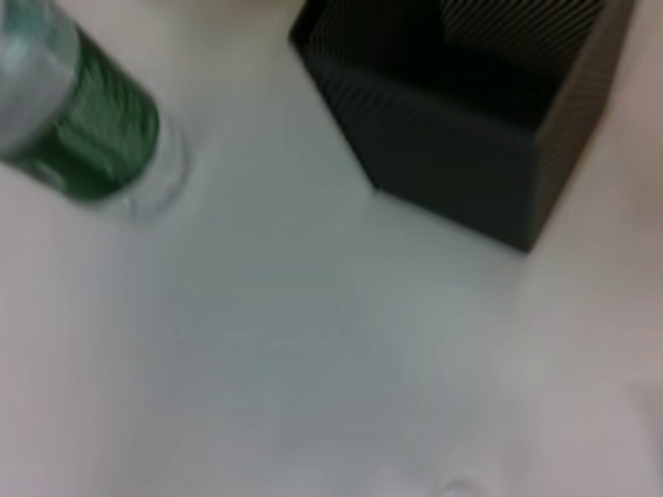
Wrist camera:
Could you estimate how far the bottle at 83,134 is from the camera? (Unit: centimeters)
Roughly 23.7 cm.
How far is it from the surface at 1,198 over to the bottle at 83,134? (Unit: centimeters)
They're about 11.3 cm apart.
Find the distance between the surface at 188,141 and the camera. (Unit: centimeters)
About 30.0 cm from the camera.
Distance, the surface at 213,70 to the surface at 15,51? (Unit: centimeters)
Around 11.4 cm, point to point.
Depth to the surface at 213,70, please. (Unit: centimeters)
Approximately 30.6 cm.
